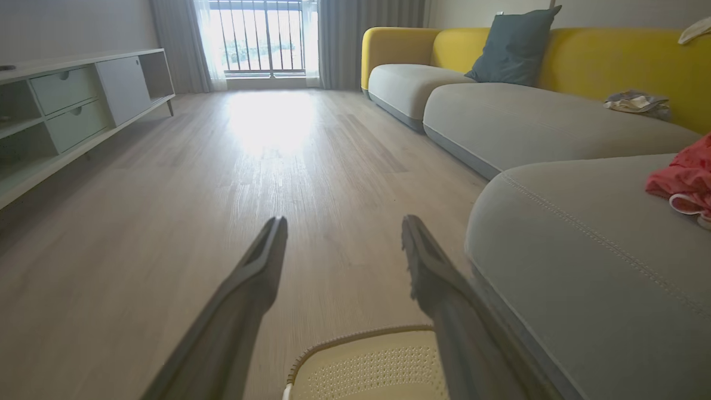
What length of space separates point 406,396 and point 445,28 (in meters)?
3.384

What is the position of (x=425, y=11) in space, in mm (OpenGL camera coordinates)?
(821, 2207, -3294)

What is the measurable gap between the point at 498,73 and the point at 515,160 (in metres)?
0.837

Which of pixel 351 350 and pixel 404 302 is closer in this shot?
pixel 351 350

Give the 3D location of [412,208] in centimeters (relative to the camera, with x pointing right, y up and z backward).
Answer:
(21.6, -3.0, -111.3)

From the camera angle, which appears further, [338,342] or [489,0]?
[489,0]

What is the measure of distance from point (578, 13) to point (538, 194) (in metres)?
1.741

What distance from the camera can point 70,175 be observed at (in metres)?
1.304

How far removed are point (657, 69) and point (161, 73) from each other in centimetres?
269.6

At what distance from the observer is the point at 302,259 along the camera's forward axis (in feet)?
2.826

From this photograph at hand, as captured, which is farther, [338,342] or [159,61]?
[159,61]

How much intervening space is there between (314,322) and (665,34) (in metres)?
1.628

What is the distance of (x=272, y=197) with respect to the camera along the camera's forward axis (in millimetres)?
1170

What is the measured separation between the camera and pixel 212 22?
279.9cm

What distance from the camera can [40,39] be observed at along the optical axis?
4.392 feet

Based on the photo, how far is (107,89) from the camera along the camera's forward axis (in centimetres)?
130.4

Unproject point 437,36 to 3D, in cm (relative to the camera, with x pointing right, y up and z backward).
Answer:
(71.7, 143.0, -247.7)

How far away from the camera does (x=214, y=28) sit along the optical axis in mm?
2825

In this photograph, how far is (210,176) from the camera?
132.1 cm

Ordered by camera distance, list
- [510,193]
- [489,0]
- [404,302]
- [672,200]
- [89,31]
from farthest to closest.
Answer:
[489,0], [89,31], [404,302], [510,193], [672,200]

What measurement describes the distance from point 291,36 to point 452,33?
177.3 cm

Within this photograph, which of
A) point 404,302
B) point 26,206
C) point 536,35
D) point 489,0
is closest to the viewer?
point 404,302

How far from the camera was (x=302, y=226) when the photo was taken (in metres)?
1.000
